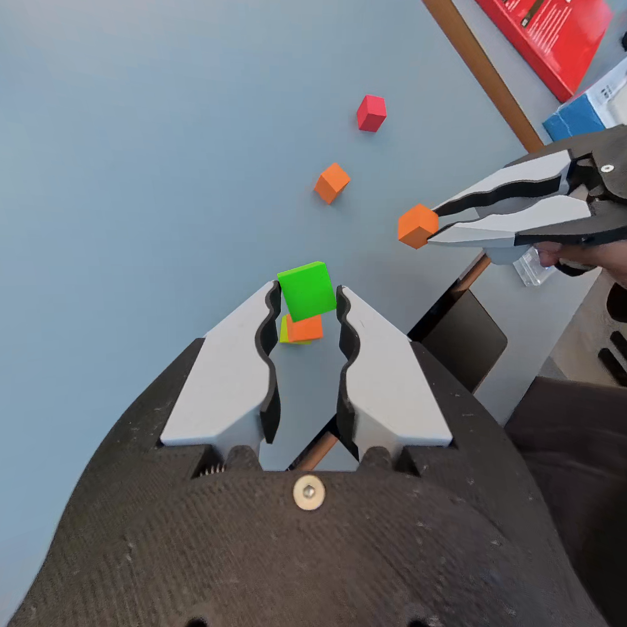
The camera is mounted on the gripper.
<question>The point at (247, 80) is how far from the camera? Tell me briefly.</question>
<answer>Estimated at 29.4 cm.</answer>
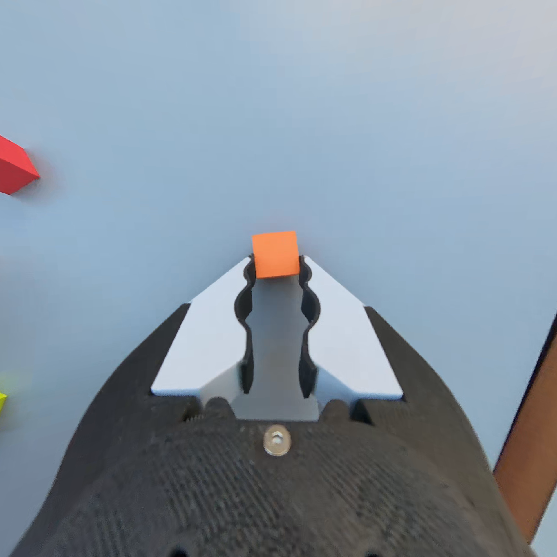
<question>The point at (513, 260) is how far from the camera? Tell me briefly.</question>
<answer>Estimated at 16.6 cm.</answer>
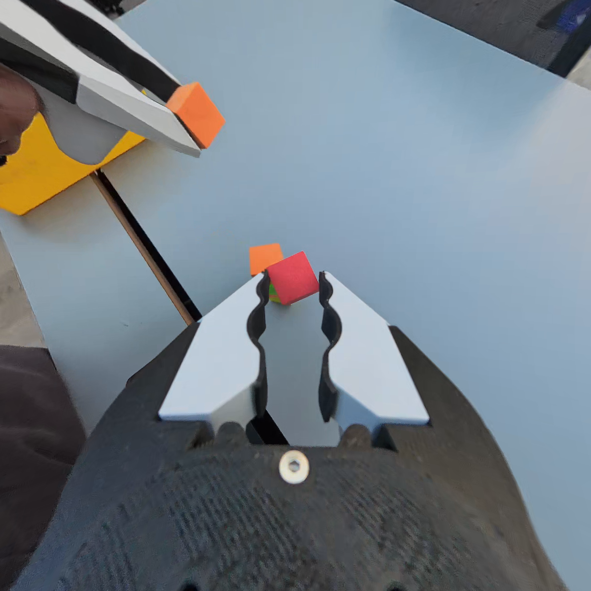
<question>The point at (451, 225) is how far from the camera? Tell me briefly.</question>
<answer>Estimated at 29.8 cm.</answer>
